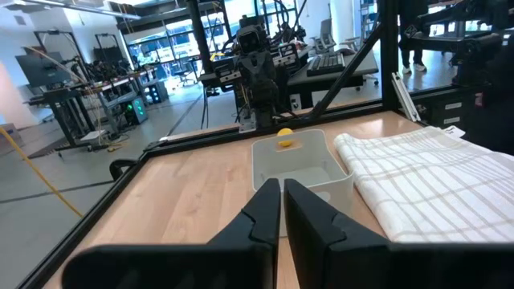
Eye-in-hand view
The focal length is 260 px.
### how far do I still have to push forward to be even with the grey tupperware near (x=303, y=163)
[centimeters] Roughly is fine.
approx. 38 cm

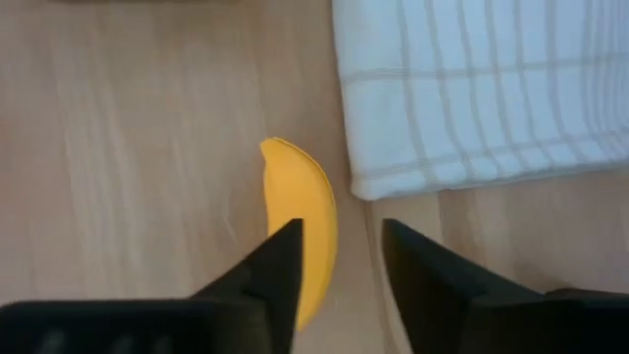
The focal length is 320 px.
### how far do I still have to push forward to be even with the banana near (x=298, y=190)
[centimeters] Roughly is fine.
approx. 4 cm

